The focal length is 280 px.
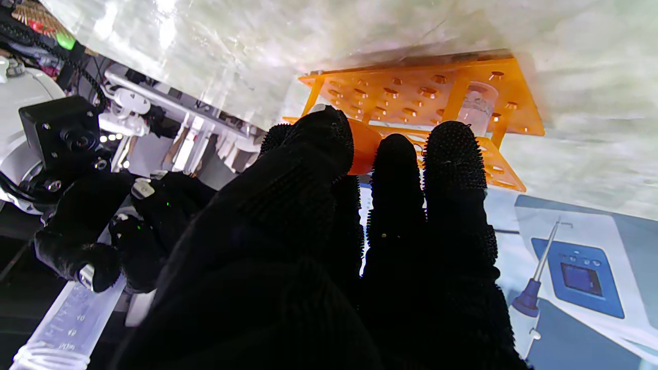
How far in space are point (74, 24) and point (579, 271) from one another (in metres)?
0.984

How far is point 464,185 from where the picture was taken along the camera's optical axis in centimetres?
9.9

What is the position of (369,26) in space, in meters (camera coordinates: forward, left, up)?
(0.185, -0.029, 0.104)

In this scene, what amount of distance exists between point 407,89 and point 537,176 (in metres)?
0.225

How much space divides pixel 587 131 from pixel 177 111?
1.723m

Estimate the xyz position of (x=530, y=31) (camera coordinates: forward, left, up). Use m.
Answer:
(0.137, -0.101, 0.075)

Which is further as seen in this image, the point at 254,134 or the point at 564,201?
the point at 254,134

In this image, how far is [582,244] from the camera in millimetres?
482

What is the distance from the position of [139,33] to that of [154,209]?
0.350 meters

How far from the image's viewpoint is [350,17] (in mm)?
183

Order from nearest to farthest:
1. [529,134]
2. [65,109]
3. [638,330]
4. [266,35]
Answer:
[65,109], [529,134], [266,35], [638,330]

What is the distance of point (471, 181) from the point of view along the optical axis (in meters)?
0.099

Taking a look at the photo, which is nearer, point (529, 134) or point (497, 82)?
point (497, 82)

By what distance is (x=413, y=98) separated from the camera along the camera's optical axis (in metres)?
0.245

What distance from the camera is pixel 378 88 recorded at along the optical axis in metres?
0.255

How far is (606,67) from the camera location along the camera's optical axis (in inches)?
5.43

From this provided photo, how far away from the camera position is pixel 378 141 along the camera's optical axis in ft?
0.431

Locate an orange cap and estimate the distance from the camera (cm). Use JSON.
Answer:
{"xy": [366, 145], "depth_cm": 12.7}
